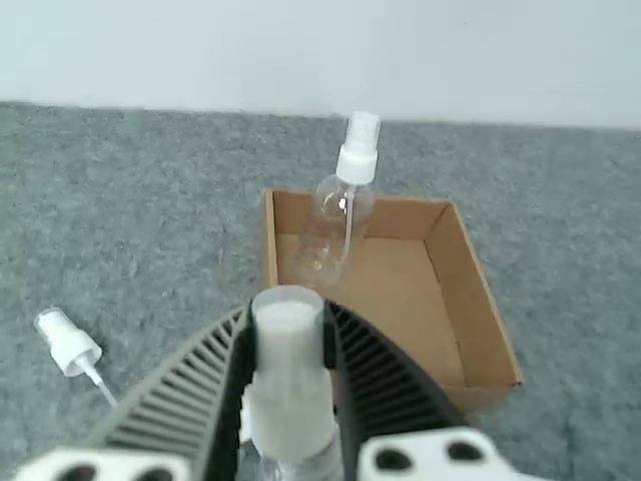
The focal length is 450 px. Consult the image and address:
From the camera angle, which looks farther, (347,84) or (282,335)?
(347,84)

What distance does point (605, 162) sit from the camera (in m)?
0.534

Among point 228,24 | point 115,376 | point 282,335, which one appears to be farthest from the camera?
point 228,24

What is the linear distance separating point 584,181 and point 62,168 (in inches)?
20.76

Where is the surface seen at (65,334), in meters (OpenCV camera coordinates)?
(-0.165, 0.059, 0.294)

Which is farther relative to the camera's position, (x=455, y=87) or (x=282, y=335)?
(x=455, y=87)

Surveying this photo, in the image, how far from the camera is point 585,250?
437mm

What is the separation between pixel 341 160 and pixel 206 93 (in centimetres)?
25.5

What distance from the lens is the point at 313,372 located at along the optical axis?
127 millimetres

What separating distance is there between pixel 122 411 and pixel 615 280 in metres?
0.449

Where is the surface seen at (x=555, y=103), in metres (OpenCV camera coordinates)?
(0.299, -0.177, 0.576)

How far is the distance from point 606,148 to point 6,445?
0.649 m

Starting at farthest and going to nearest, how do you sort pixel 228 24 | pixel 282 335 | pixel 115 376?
pixel 228 24, pixel 115 376, pixel 282 335

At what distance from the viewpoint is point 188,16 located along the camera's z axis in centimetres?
41.8

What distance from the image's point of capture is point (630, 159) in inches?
21.50

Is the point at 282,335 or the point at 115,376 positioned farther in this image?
the point at 115,376

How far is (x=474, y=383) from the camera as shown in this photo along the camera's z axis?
1.071 ft

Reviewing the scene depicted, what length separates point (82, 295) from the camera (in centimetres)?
32.1

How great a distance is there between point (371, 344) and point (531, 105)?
1.838ft

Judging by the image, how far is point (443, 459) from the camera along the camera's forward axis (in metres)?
0.072

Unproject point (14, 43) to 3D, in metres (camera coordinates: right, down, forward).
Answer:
(-0.273, -0.178, 0.402)

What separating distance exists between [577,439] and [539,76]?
0.408 meters

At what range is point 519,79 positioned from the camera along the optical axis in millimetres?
533
